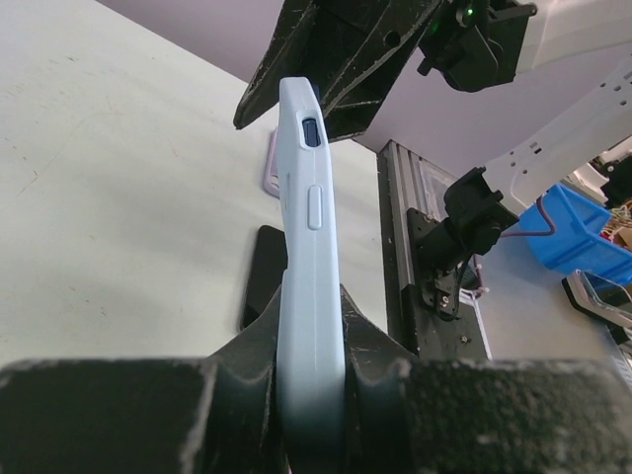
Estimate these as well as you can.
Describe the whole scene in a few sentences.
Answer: A robot's gripper reaches in from the bottom of the view, holding a slim, pale blue item with a raised button on its edge. Behind it is a white work surface with a flat black object on it, and black and white robot arm parts stand nearby. A blue plastic bin and some other items are off to the right.
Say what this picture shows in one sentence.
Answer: A dark gripper holds a slim, pale blue object upright above a white table, with black and white robot arm parts nearby.
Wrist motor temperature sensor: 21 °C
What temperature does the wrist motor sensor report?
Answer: 21 °C
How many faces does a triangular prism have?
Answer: A triangular prism has five faces.
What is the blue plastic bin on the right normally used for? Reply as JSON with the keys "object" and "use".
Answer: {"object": "blue plastic bin", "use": "holding and storing items"}
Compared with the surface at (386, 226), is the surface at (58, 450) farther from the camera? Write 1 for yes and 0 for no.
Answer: 0
